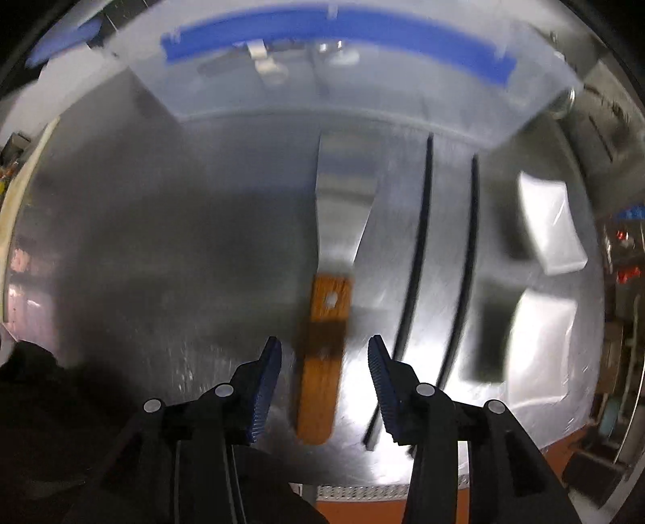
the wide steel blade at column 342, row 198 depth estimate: 6.4 inches
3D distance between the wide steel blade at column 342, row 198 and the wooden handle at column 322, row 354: 4.1 inches
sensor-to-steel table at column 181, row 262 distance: 6.6 inches
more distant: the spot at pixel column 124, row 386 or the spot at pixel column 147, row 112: The spot at pixel column 147, row 112
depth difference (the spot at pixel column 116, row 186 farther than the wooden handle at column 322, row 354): 1.2 inches
